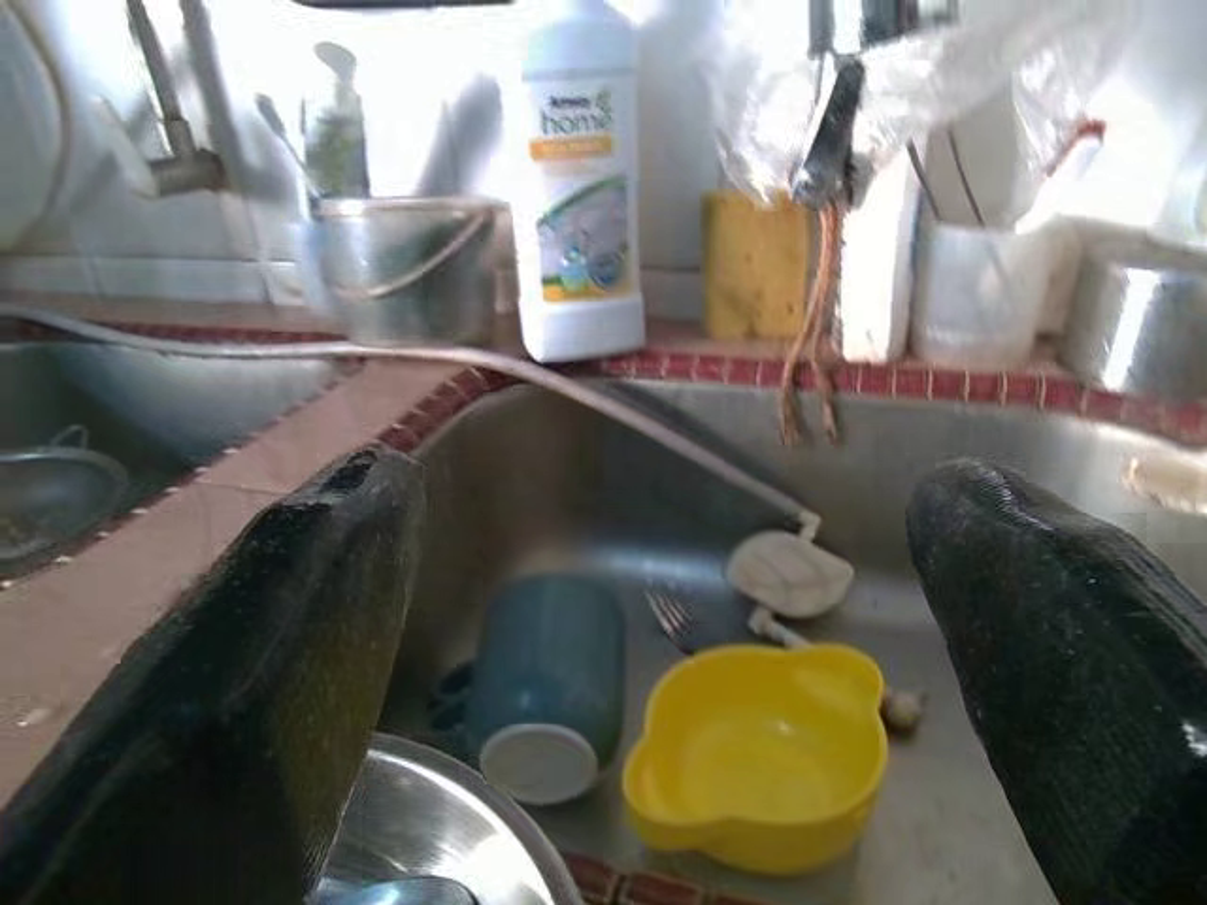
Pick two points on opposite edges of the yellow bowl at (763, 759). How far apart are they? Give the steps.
Actual size ≈ 11.3 cm
Opposite edges: (627, 759), (887, 759)
Apparent size = 887 − 627 = 260 px
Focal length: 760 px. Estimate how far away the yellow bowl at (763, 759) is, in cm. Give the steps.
Distance = focal length × actual size ÷ apparent size = 760 × 11.3 ÷ 260 = 33.0 cm
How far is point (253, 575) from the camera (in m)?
0.065
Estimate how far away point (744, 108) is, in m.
0.399
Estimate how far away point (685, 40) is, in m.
0.472
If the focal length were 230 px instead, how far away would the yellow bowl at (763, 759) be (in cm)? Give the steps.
Distance = focal length × actual size ÷ apparent size = 230 × 11.3 ÷ 260 = 10.0 cm
